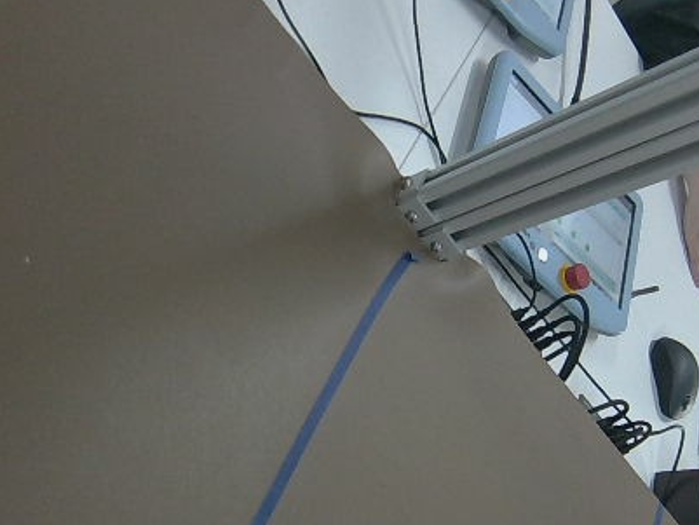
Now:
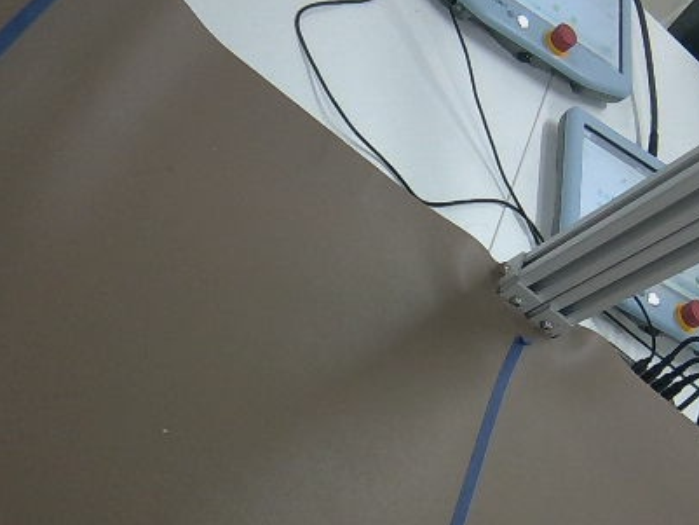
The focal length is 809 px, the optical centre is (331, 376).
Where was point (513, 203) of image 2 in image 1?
[429, 131]
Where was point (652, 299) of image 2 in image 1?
[542, 254]
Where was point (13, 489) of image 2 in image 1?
out of view
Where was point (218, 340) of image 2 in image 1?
[101, 182]
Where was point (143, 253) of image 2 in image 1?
[34, 71]
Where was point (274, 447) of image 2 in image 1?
[142, 304]
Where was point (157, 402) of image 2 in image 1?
[24, 229]
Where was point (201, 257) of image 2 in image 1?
[97, 91]
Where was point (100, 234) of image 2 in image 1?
out of view
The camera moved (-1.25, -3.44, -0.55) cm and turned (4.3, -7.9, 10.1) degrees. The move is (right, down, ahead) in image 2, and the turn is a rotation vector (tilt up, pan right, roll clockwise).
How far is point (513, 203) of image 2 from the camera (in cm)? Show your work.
Same point in image 1: (429, 131)
Lens distortion: small
Without the rotation = (429, 131) rotated by (-4.3, 7.9, -10.1) degrees = (501, 168)
Shift in y = 168 - 203 = -35 px
Pixels from centre = 168 - 376 = -208 px
Depth = (focal length × move down - pixels from centre × move ahead) / shift = (809 × (-3.44) - (-208) × (-0.55)) / (-35) = (-2782.96 - 114.4) / (-35) = -2897.36 / (-35) = 82.8 cm
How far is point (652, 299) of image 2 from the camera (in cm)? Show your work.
Same point in image 1: (542, 254)
Lens distortion: small
Without the rotation = (542, 254) rotated by (-4.3, 7.9, -10.1) degrees = (642, 265)
Shift in y = 265 - 299 = -34 px
Pixels from centre = 265 - 376 = -111 px
Depth = (focal length × move down - pixels from centre × move ahead) / shift = (809 × (-3.44) - (-111) × (-0.55)) / (-34) = (-2782.96 - 61.05) / (-34) = -2844.01 / (-34) = 83.6 cm
